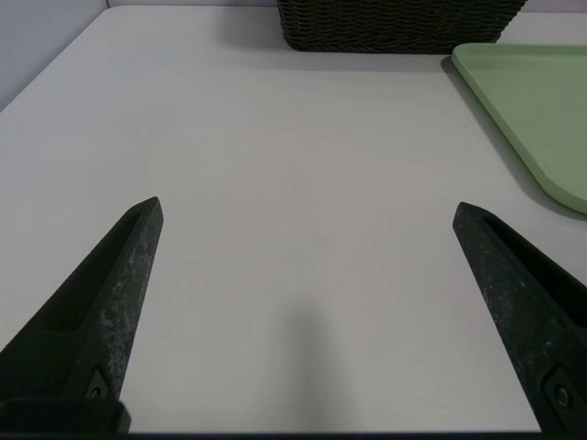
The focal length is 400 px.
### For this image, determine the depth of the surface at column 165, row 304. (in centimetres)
Around 20.2 cm.

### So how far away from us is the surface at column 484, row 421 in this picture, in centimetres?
Around 16.7 cm.

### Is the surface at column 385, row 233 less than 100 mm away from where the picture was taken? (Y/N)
N.

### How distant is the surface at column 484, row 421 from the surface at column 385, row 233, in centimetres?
Around 11.1 cm.

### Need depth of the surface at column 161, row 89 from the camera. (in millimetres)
Around 375 mm.

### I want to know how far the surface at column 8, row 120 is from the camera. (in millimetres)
Around 331 mm.

